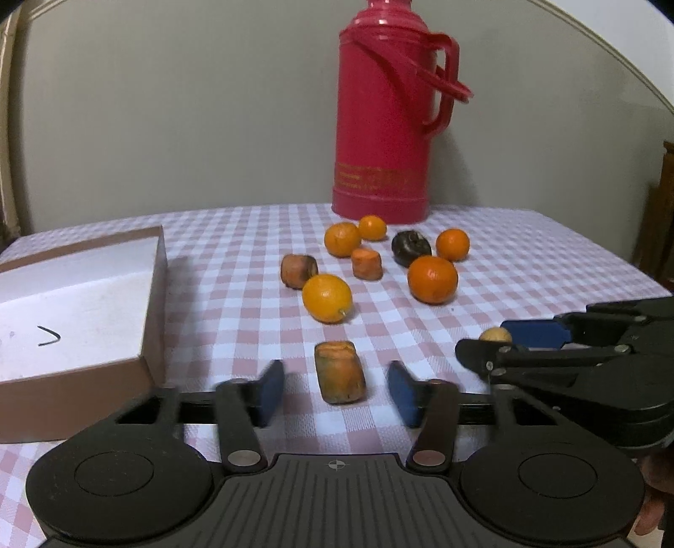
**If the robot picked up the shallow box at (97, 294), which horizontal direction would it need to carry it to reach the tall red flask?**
Right.

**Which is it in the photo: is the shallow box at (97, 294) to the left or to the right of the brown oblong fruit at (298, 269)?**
Left.

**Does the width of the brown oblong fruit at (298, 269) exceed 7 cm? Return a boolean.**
False

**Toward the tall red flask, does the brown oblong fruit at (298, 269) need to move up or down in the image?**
Up.

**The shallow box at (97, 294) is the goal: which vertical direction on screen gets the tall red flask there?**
Down.

